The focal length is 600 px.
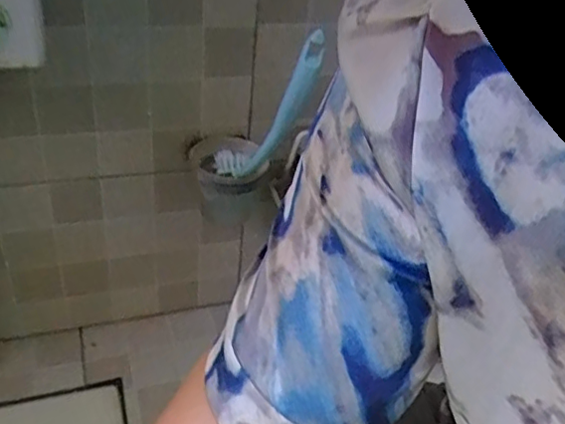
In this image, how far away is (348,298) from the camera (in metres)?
0.220

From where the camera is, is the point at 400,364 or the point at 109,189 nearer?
the point at 400,364

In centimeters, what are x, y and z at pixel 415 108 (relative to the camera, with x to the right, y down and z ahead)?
(4.5, -3.5, 20.1)

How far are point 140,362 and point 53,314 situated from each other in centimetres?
16.1

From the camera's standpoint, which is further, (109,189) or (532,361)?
(109,189)

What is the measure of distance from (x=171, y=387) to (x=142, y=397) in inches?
1.91

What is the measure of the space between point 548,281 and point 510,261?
1.4 centimetres

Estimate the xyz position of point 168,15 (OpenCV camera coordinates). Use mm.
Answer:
(-141, -243, 735)

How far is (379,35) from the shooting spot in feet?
0.695

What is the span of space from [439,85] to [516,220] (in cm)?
5.5

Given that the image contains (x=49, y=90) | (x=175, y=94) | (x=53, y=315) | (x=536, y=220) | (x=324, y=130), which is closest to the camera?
(x=536, y=220)

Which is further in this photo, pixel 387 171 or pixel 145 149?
pixel 145 149

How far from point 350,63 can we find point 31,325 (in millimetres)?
886

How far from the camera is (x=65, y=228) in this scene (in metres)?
0.870

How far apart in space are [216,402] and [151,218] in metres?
0.698

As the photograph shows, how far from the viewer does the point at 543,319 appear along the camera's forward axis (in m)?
0.217

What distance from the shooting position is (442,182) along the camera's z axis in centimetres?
20.3

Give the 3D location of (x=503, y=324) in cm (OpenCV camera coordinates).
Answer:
(8.2, 4.2, 22.1)

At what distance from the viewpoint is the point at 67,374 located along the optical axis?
938mm

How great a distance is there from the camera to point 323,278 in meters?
0.223

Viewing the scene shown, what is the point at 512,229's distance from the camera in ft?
0.689

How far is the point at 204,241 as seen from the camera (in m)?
0.942

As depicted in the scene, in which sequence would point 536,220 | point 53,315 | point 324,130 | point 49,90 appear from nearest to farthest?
1. point 536,220
2. point 324,130
3. point 49,90
4. point 53,315
